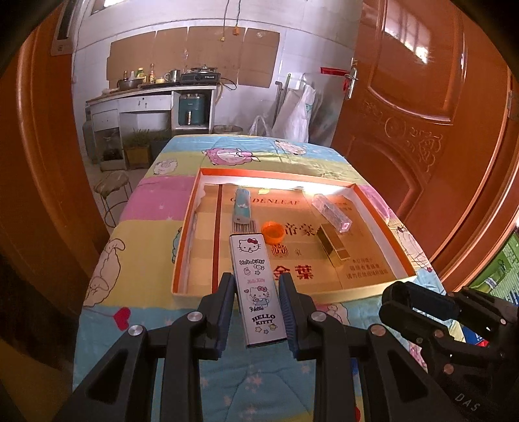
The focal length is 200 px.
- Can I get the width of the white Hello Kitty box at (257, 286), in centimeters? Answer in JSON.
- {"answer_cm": 2.3}
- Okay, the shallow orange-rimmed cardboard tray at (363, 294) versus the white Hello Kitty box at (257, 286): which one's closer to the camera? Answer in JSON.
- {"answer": "white Hello Kitty box"}
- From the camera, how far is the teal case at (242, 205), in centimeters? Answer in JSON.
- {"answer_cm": 27.5}
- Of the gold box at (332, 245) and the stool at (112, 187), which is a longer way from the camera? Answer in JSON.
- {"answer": "stool"}
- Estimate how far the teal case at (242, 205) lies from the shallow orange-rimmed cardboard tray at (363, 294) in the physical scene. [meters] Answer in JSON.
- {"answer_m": 0.194}
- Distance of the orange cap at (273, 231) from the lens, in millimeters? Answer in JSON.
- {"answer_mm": 250}
